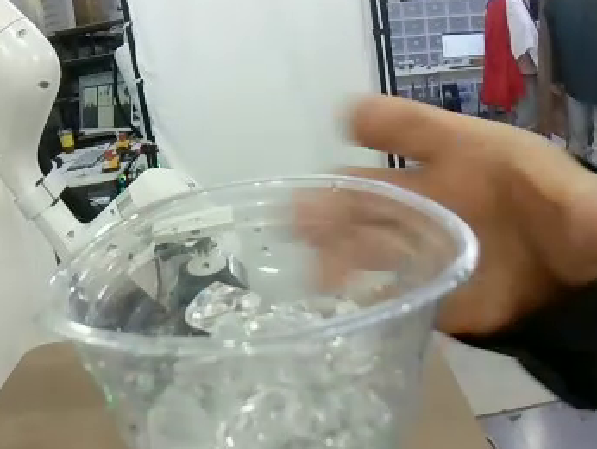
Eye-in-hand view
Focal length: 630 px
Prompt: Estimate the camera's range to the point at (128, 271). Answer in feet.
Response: Looks like 0.4ft.

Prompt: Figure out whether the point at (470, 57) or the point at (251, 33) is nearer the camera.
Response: The point at (251, 33) sits closer.

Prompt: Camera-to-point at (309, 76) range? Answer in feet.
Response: Close to 7.1ft.

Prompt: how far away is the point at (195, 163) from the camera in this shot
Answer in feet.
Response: It's roughly 7.2ft from the lens.

